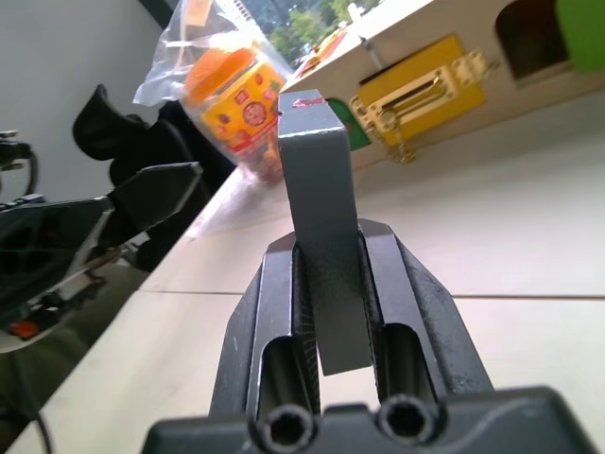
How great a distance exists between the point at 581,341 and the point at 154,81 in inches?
22.50

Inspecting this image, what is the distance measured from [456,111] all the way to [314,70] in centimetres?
12.4

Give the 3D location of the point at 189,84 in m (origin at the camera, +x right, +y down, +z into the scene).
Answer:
(-0.151, -0.188, 0.490)

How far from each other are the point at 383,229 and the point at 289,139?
30 millimetres

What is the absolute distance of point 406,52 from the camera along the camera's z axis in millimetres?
273

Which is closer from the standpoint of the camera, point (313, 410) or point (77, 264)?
point (313, 410)

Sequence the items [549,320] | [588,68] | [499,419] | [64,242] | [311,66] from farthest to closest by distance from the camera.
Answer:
1. [311,66]
2. [588,68]
3. [549,320]
4. [64,242]
5. [499,419]

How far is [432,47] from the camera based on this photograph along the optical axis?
0.266 meters

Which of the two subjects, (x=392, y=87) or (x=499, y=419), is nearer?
(x=499, y=419)

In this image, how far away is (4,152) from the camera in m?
0.195

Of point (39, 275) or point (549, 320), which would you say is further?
point (549, 320)

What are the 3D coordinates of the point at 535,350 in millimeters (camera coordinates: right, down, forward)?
(113, 61, 177)

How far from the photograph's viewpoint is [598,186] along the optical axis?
0.725 feet

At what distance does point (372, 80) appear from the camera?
296mm

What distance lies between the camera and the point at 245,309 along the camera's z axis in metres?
0.072

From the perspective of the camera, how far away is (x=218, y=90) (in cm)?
49.4

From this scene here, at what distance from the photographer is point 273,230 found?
466 millimetres

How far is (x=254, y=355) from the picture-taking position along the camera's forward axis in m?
0.063

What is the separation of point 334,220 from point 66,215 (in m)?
0.117

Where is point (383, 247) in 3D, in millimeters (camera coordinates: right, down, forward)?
(17, 5, 80)

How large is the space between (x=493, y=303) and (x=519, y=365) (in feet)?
0.128

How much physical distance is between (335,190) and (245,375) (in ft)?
0.139

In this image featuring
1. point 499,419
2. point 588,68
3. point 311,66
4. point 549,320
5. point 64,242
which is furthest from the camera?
point 311,66
